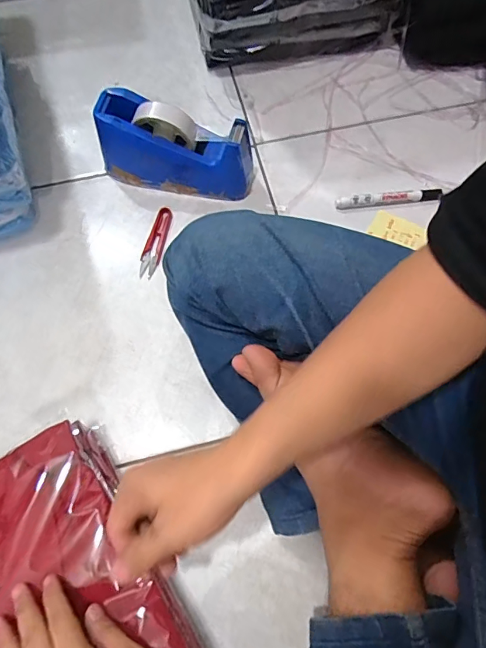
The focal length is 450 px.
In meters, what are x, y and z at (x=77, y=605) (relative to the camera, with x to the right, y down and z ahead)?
(-0.142, 0.241, 0.385)

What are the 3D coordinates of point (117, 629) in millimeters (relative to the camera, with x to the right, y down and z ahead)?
(-104, 253, 373)

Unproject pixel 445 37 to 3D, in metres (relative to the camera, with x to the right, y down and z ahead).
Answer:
(0.308, -0.435, 0.683)

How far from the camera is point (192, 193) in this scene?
617mm

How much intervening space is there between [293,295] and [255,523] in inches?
10.06

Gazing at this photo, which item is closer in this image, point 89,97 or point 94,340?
point 94,340

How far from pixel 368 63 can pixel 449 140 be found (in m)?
0.180

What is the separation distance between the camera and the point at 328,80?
0.690 meters

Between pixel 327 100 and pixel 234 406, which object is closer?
pixel 234 406

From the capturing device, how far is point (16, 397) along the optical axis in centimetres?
52.4

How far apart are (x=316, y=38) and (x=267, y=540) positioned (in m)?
0.695

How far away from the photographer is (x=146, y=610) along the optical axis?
1.313ft

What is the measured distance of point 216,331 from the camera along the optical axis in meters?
0.441

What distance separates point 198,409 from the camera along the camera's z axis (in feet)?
1.731

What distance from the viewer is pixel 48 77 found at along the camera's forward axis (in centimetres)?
68.8

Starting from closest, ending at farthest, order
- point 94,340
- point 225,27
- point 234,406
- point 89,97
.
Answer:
1. point 234,406
2. point 94,340
3. point 225,27
4. point 89,97

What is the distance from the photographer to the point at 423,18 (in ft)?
2.192

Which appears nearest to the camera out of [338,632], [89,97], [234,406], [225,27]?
[338,632]

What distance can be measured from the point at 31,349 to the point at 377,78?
2.095ft

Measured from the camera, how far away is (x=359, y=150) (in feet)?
2.121

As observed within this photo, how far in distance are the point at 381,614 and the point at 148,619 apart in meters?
0.201

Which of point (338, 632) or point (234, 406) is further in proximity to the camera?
point (234, 406)

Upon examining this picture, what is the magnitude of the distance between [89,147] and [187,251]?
0.327 meters
